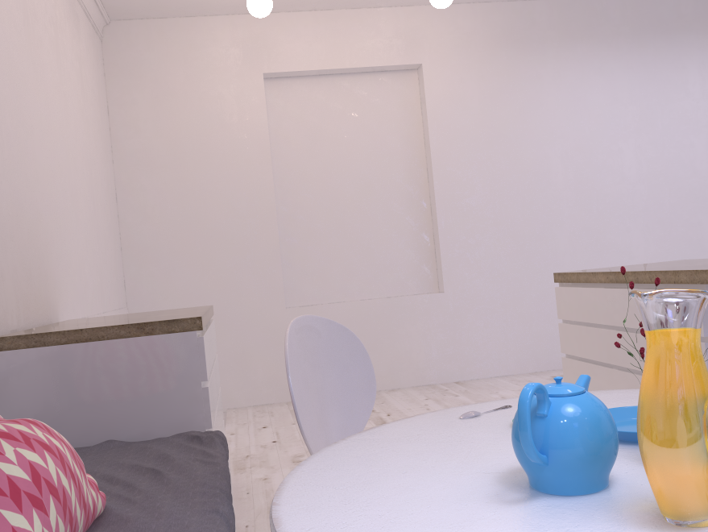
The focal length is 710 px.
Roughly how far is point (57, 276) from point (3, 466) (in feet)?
7.66

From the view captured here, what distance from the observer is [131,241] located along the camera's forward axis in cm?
518

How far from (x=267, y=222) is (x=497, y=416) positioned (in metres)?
4.07

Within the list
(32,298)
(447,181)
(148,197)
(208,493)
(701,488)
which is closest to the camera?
(701,488)

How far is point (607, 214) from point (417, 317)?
5.77ft

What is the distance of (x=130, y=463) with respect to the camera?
1.90m

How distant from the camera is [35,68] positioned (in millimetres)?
3224

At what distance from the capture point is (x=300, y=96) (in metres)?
5.54

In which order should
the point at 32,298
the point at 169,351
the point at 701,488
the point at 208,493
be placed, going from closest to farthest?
the point at 701,488 < the point at 208,493 < the point at 169,351 < the point at 32,298

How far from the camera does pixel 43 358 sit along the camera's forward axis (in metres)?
2.23

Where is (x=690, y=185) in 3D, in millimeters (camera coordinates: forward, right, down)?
(5900, 2734, -651)

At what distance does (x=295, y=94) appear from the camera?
5.54m

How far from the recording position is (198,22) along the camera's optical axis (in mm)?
5288

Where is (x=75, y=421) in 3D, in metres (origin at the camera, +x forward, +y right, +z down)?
(2.25, -0.89, 0.50)

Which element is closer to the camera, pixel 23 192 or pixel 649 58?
pixel 23 192

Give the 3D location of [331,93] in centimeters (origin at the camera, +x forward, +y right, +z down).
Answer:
(558, -18, -135)

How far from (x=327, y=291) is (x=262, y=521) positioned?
2.88 m

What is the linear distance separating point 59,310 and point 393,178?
120 inches

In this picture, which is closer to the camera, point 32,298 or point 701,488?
point 701,488

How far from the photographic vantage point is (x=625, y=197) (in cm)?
581

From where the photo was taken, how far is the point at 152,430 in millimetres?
2285

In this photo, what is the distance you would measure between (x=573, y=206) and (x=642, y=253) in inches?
27.2

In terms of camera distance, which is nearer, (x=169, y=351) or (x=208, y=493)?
(x=208, y=493)
